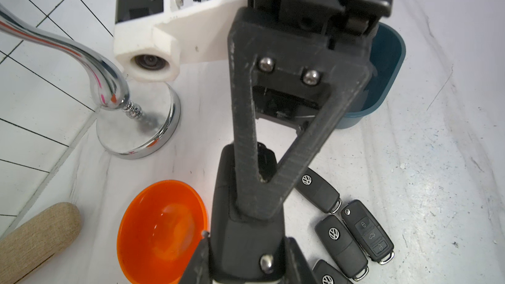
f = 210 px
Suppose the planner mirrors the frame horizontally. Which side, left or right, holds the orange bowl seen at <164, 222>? right
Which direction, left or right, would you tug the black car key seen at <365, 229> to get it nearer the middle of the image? left
